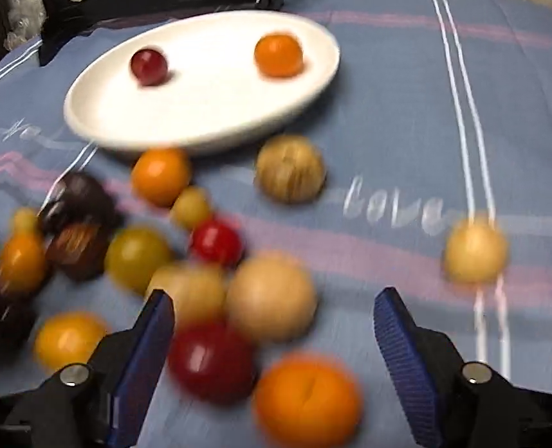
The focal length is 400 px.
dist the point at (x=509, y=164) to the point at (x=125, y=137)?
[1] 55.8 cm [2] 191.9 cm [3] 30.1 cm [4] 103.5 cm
[3] 30.1 cm
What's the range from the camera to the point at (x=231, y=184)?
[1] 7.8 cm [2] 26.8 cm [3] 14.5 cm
[2] 26.8 cm
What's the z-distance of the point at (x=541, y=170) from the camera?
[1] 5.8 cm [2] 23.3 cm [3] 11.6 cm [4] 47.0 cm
[2] 23.3 cm
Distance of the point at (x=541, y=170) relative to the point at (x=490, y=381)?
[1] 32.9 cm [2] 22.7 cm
[2] 22.7 cm
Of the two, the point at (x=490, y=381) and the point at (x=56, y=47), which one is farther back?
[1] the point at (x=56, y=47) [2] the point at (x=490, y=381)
[1] the point at (x=56, y=47)
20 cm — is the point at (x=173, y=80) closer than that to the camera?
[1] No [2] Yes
[1] No
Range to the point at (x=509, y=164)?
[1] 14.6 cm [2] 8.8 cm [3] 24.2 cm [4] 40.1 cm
[3] 24.2 cm
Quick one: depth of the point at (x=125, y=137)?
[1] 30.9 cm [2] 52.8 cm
[1] 30.9 cm
